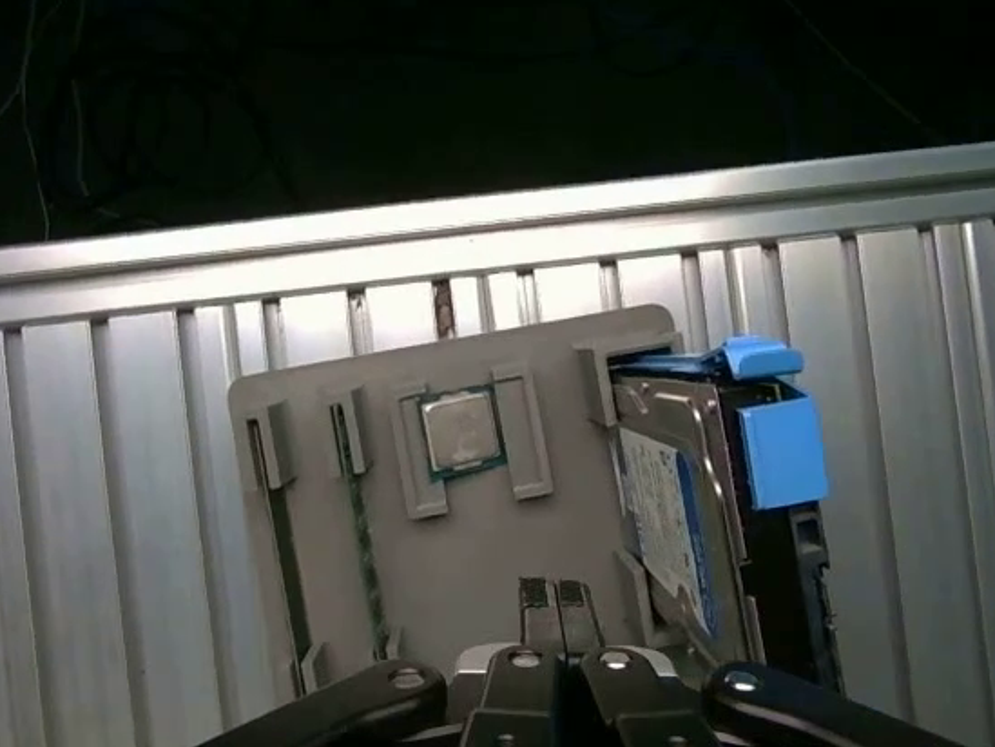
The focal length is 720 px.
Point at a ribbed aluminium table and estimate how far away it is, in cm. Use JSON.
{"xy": [87, 488], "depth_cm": 32.8}
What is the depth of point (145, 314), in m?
0.332
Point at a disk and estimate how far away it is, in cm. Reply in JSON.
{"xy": [671, 499], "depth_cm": 23.8}
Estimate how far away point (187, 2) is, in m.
1.132
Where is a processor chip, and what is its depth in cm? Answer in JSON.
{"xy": [455, 430], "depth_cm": 32.0}
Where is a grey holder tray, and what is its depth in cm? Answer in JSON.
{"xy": [466, 562], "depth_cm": 32.7}
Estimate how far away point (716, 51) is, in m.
1.167
